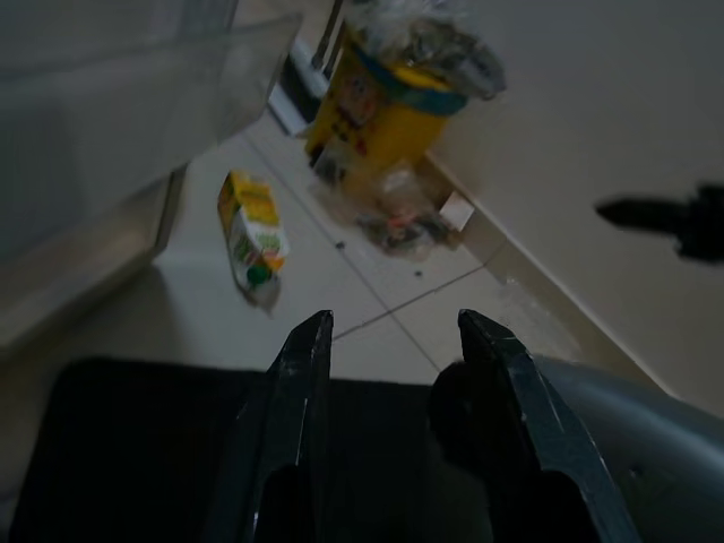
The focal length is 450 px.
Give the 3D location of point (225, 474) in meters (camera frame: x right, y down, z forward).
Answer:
(-0.021, 0.030, 0.067)

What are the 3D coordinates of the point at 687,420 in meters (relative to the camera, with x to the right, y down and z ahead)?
(0.196, 0.091, 0.273)

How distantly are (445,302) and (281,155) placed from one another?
18.77 inches

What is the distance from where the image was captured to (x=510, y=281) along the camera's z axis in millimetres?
1063

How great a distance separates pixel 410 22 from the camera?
79.9cm

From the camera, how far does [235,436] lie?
2.86 inches

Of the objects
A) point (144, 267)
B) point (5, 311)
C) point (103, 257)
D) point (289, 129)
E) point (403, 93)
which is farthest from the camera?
point (289, 129)

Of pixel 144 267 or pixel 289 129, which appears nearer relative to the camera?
pixel 144 267

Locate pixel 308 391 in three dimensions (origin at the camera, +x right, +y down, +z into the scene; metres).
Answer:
(-0.010, 0.021, 0.076)

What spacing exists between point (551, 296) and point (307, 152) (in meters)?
0.64

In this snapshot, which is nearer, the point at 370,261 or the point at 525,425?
the point at 525,425

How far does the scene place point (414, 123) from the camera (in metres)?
0.90

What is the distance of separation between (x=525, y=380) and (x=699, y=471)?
251 millimetres

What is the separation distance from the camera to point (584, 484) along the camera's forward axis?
0.205 feet

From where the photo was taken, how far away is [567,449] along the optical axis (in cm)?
6.7

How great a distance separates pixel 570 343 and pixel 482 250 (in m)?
0.29

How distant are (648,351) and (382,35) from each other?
80.3cm

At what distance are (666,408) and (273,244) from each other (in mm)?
547

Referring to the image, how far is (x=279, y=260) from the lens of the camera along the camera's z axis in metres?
0.69

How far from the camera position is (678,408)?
282 mm

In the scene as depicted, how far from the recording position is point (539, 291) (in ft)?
3.37

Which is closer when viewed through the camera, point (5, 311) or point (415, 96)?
point (5, 311)

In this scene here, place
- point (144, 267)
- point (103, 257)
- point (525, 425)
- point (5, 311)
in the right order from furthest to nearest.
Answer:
point (144, 267)
point (103, 257)
point (5, 311)
point (525, 425)
